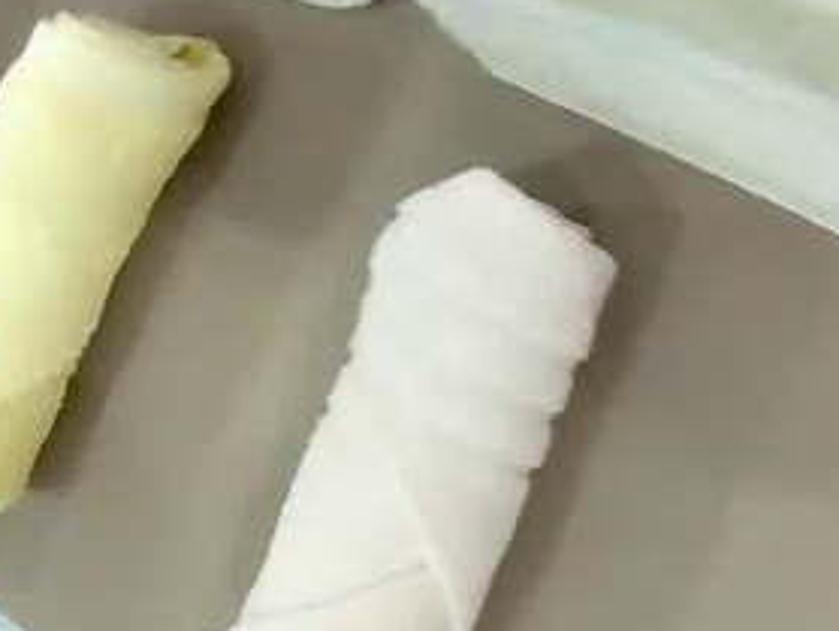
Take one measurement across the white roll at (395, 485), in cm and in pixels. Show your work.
Actual size ≈ 7.1 cm
Endpoints: (309, 452), (511, 530)
Size in the image = √((511 - 309)² + (530 - 452)²) = 217 px
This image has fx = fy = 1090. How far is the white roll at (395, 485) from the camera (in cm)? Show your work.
Distance from the camera = focal length · actual size / size in the image = 1090 · 7.1 / 217 = 35.7 cm
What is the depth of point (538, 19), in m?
0.260
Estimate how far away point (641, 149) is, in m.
0.366
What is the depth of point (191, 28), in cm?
45.1
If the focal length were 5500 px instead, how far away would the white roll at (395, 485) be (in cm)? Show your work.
Distance from the camera = focal length · actual size / size in the image = 5500 · 7.1 / 217 = 180.0 cm
